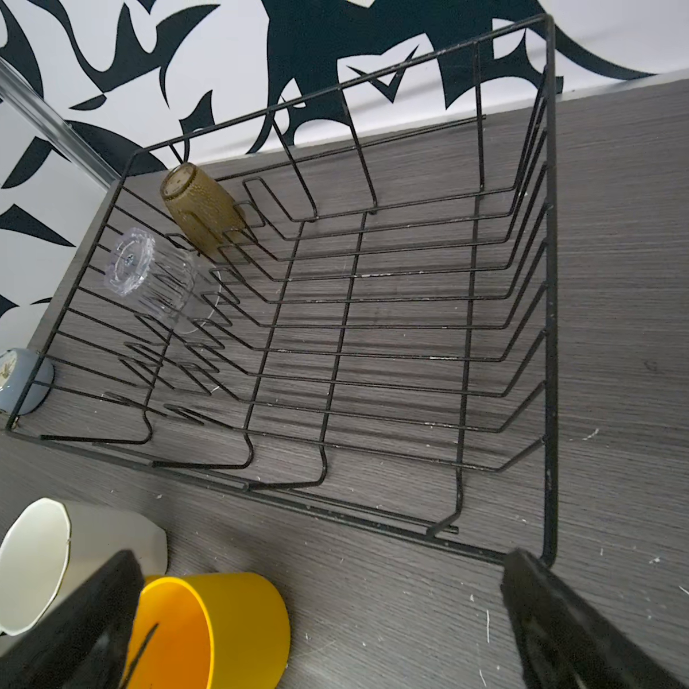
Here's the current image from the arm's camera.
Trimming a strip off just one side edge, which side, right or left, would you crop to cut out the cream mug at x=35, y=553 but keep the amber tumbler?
left
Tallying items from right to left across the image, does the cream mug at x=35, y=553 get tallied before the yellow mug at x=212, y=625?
no
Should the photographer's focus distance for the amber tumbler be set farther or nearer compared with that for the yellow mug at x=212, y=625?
farther
